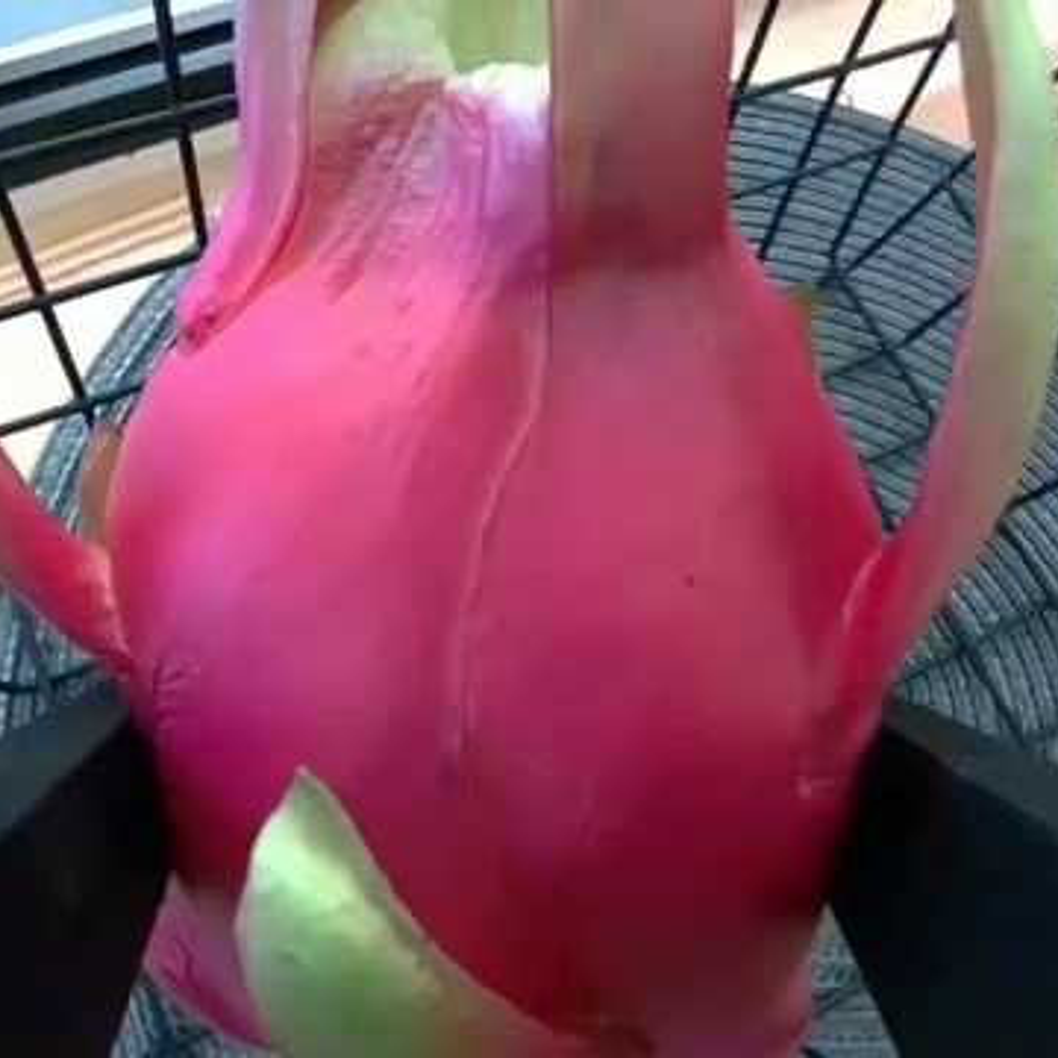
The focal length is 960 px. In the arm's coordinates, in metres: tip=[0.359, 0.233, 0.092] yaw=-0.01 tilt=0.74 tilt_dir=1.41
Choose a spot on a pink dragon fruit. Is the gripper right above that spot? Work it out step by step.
Pink dragon fruit: at (483, 559)
Where the gripper would land: (505, 703)
Error right in the picture ≈ -0.010 m
Error up in the picture ≈ 0.003 m
Picture right, in the arm's axes = (cos(yaw), sin(yaw)) = (cos(-0.01), sin(-0.01)) = (1.000, -0.010)
Picture up, in the arm's axes = (-sin(yaw), cos(yaw)) = (0.010, 1.000)
Move = error right * picture right + error up * picture up = -0.010 * (1.000, -0.010) + 0.003 * (0.010, 1.000) = (-0.010, 0.003) m
Goal = tip + move = (0.359, 0.233) + (-0.010, 0.003) = (0.349, 0.236) m
Length of the move = sqrt((-0.010)^2 + 0.003^2) = 0.010 m
Lined up (within 0.02 m)? 0.010 < 0.02, so yes
